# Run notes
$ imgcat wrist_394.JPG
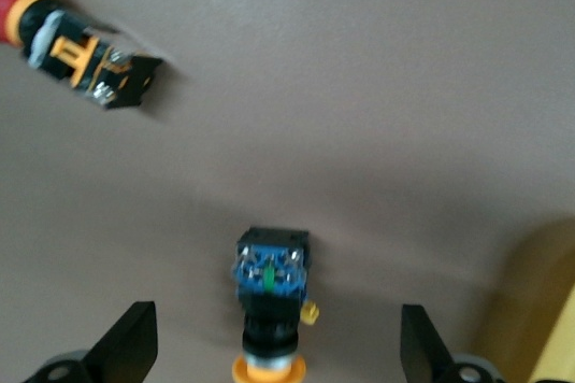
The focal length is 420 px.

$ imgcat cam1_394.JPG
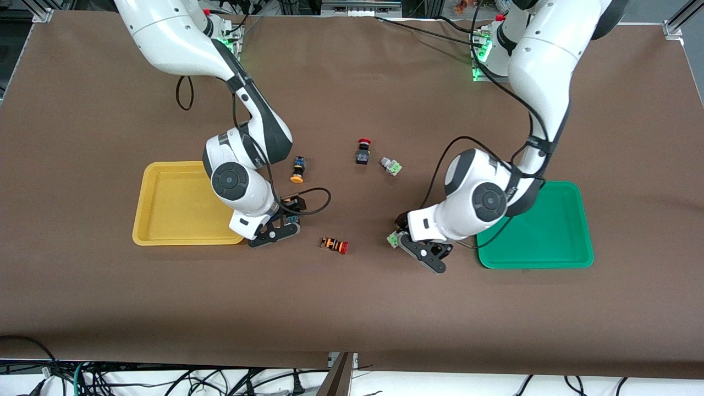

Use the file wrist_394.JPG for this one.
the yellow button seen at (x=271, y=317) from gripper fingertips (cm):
4.0
